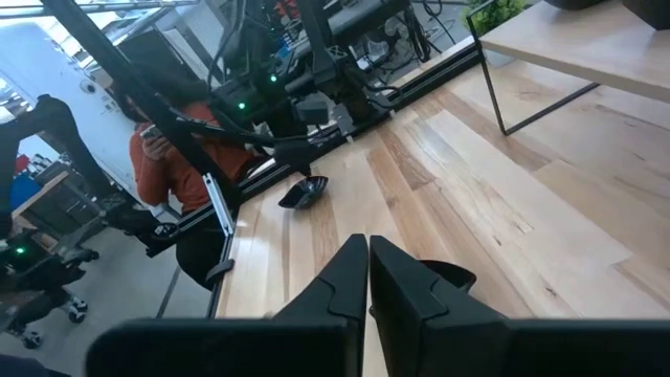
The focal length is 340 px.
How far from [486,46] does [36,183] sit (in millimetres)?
4014

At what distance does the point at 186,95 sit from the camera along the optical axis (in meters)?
1.16

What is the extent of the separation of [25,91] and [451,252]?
4188 millimetres

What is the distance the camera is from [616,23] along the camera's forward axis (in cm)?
29.0

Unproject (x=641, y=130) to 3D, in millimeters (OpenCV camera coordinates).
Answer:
(343, -67, 382)

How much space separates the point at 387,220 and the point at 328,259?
10.1 cm

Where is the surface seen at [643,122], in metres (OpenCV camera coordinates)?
(0.352, -0.078, 0.389)

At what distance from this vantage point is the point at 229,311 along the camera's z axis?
1.681 feet

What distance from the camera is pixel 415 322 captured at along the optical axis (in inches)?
2.51

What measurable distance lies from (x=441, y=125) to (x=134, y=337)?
63.1cm

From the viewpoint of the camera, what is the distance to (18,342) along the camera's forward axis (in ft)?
8.90

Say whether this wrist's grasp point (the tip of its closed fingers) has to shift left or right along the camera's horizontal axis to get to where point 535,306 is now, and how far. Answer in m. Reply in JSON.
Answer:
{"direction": "right", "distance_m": 0.163}

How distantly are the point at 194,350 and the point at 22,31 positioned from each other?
4488mm

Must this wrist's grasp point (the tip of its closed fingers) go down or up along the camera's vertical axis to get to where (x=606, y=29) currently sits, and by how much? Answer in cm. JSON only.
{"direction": "up", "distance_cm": 15.5}

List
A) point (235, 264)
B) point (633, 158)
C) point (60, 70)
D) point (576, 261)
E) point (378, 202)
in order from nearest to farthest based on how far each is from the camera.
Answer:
1. point (576, 261)
2. point (633, 158)
3. point (378, 202)
4. point (235, 264)
5. point (60, 70)

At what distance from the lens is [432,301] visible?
6.5cm

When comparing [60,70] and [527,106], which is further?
[60,70]

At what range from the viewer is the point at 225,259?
64.1cm

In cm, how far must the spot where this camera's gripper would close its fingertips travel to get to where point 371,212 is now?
41.5

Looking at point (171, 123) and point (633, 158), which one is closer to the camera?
point (633, 158)

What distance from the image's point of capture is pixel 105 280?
9.994ft

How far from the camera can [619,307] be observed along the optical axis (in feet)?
0.86

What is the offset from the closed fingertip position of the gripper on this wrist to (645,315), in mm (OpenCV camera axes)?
(218, 74, 142)

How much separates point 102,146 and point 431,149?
3.91 meters

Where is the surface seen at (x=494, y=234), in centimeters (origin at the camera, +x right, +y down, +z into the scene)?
(17.5, 4.9, 37.5)

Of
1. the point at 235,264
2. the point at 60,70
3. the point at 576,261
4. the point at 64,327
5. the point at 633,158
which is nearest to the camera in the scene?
the point at 576,261

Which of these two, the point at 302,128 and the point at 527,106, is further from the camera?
the point at 302,128
